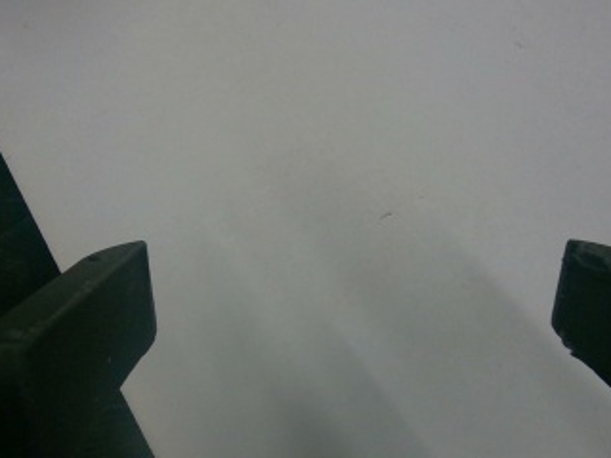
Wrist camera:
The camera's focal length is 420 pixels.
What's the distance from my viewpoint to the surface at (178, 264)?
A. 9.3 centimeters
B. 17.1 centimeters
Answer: B.
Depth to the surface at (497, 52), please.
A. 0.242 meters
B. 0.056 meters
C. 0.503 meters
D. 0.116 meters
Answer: A.
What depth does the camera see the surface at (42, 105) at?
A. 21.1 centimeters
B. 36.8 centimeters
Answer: A.
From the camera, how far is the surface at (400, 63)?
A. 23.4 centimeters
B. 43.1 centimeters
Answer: A.
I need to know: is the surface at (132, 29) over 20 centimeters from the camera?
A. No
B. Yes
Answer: B.
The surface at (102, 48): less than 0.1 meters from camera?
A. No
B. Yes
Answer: A.
